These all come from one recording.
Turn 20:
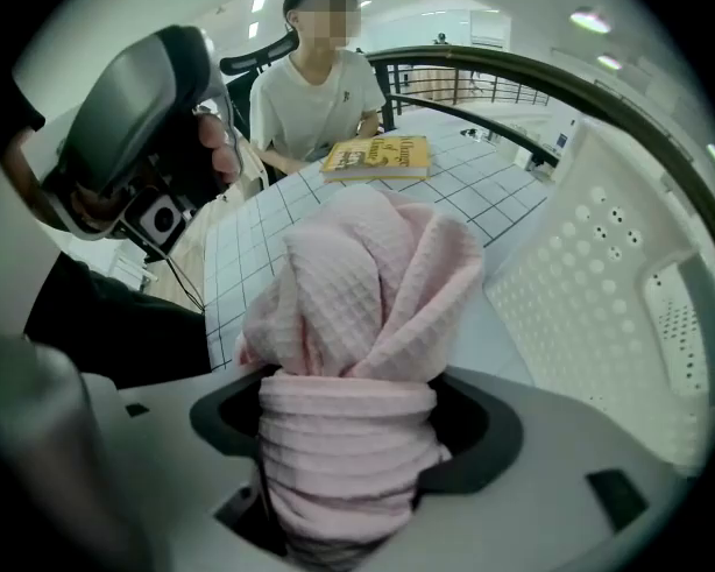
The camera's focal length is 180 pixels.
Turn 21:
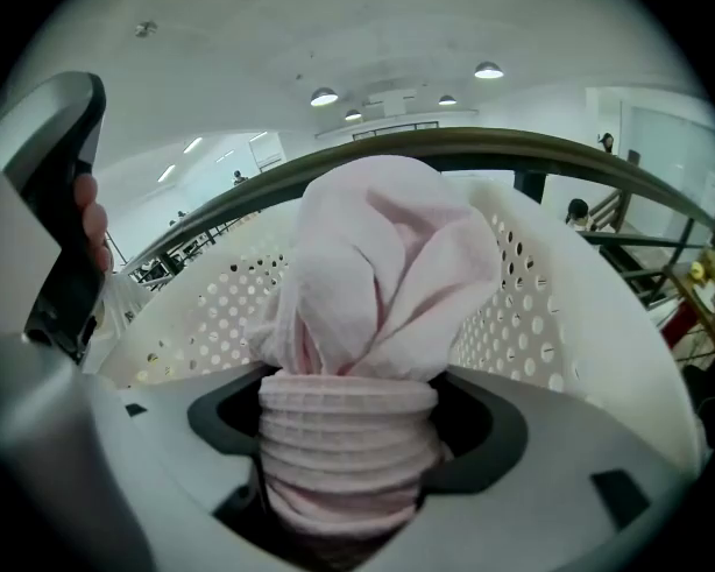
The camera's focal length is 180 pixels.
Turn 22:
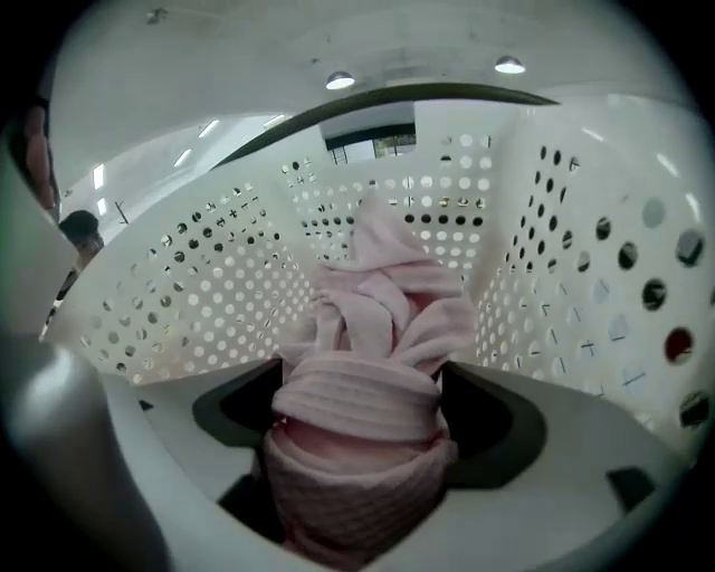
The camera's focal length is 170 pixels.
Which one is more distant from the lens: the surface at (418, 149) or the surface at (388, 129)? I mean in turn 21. I think the surface at (388, 129).
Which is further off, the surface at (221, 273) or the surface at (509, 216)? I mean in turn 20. The surface at (221, 273) is further.
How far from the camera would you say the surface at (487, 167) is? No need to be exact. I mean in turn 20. Estimated at 31 cm.
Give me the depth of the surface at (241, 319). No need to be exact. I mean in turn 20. The camera is 26 cm from the surface at (241, 319).
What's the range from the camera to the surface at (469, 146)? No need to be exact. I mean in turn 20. The surface at (469, 146) sits about 35 cm away.
